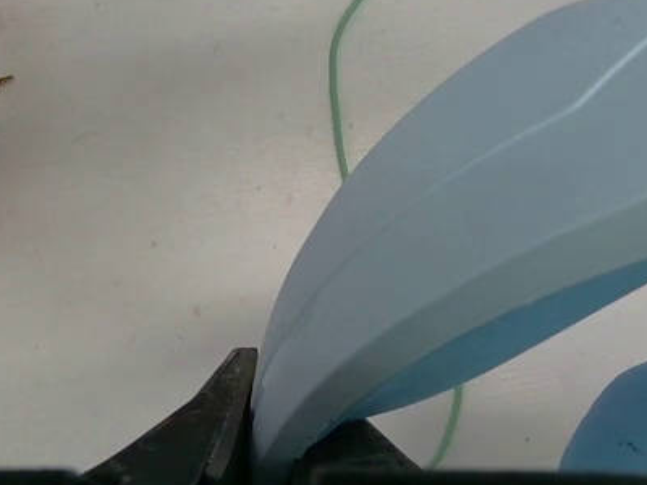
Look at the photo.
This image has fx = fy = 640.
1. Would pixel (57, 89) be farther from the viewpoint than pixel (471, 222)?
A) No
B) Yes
B) Yes
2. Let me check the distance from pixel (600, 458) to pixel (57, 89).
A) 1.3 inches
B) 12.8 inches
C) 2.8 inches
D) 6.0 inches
B) 12.8 inches
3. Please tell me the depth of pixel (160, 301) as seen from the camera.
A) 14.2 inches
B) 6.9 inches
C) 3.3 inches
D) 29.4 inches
A) 14.2 inches
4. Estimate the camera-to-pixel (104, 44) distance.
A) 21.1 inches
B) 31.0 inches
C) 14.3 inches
C) 14.3 inches
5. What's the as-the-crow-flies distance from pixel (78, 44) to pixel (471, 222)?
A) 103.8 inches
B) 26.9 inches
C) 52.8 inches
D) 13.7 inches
D) 13.7 inches
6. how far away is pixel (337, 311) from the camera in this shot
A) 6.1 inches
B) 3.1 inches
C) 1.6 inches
B) 3.1 inches
